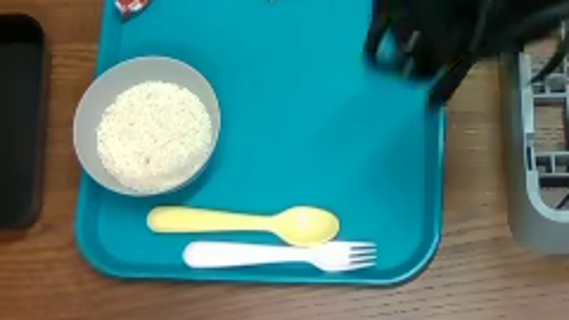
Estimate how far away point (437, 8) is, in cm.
64.1
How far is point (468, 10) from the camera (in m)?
0.64
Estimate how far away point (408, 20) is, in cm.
65.3
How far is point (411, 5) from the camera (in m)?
0.64
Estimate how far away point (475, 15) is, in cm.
63.4
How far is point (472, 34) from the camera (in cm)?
64.7
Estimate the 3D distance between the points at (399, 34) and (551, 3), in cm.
9.7
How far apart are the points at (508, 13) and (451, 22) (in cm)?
4.0
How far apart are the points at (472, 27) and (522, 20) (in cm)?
3.4
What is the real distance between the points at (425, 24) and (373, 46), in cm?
7.4
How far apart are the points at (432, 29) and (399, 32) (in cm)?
2.3
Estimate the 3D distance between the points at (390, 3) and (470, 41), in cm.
5.3
